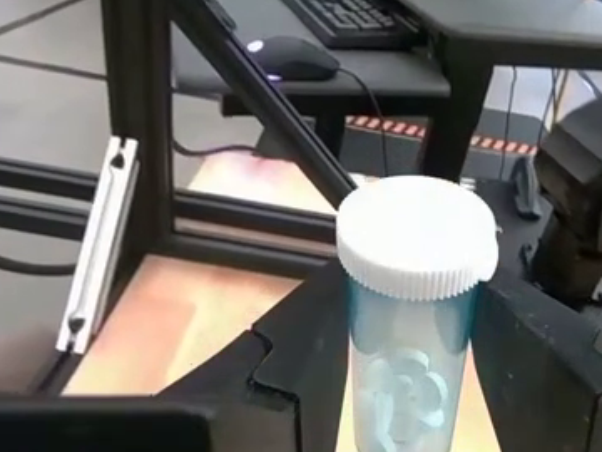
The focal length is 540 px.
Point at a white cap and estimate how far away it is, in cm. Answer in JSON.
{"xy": [417, 225], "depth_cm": 9.1}
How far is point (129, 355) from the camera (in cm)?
37.0
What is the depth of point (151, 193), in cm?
42.5
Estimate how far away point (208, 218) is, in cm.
48.7
